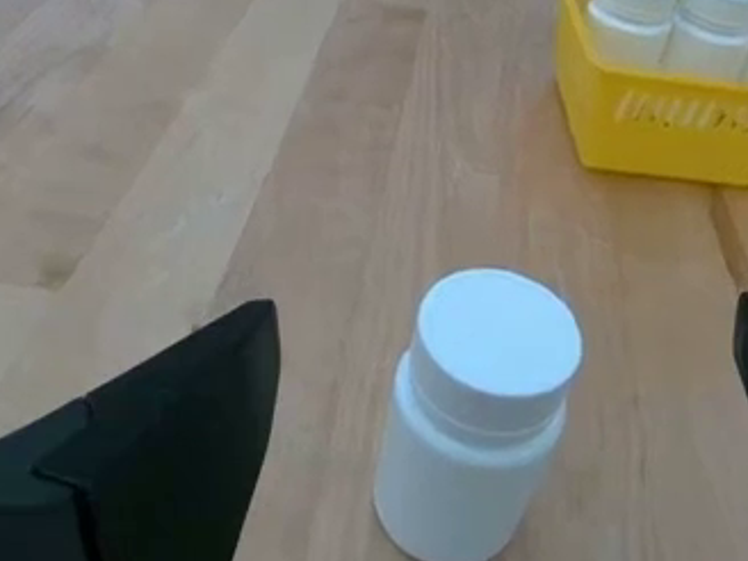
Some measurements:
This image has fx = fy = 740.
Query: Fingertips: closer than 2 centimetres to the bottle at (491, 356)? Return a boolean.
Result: False
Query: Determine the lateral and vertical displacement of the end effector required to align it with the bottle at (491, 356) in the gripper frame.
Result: 0.1 centimetres to the right, 2.8 centimetres down
